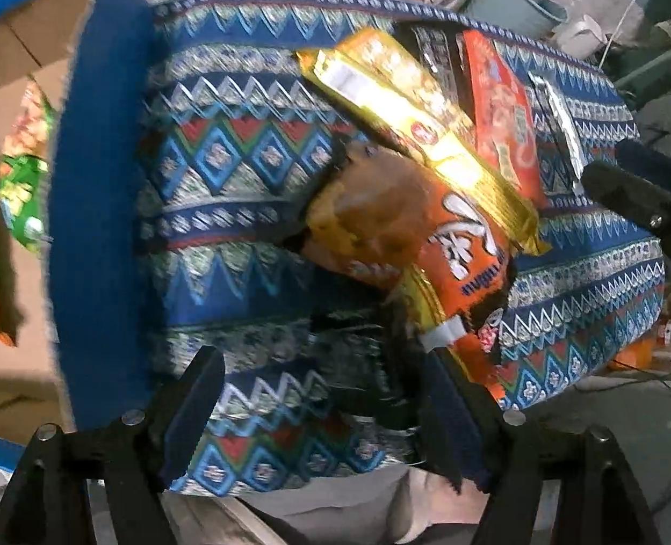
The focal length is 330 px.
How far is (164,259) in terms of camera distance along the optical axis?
0.185 meters

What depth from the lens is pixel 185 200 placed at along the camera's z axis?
18.6cm

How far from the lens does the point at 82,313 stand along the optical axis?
10.5 cm

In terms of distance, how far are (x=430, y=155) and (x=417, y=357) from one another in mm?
127

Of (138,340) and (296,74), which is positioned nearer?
(138,340)

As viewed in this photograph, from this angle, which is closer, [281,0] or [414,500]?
[281,0]

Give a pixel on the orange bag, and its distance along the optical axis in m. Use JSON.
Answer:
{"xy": [459, 256], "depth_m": 0.162}

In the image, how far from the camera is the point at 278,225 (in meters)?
0.206

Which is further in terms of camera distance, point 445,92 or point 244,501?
point 244,501

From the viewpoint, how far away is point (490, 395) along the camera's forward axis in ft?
0.273

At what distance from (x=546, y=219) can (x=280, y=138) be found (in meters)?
0.267

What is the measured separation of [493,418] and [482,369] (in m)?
0.067

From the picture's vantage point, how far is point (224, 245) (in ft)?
0.625

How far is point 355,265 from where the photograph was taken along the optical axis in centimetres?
18.0

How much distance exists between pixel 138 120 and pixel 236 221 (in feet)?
0.359

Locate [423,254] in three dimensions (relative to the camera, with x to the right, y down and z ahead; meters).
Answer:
(0.044, -0.009, 0.162)

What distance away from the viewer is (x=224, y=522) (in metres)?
0.287

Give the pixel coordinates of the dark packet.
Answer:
(368,374)

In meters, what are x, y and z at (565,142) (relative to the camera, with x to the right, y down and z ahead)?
(0.264, -0.145, 0.285)
